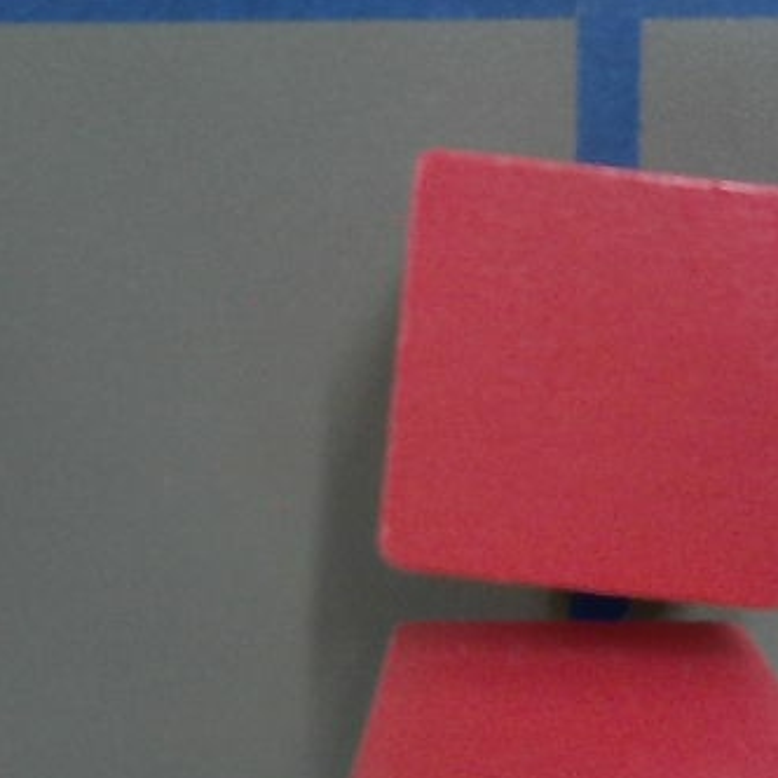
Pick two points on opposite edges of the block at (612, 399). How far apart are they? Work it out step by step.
Physical size ≈ 4.9 cm
Endpoints: (591, 592), (639, 171)
Apparent size = √((639 − 591)² + (592 − 171)²) = 424 px
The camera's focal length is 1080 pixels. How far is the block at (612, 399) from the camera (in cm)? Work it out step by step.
Depth = focal length × physical size / apparent size = 1080 × 4.9 / 424 = 12.5 cm
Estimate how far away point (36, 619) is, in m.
0.18
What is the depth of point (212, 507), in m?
0.18
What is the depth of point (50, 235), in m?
0.18
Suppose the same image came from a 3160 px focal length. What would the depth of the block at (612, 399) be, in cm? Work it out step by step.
Depth = focal length × physical size / apparent size = 3160 × 4.9 / 424 = 36.5 cm
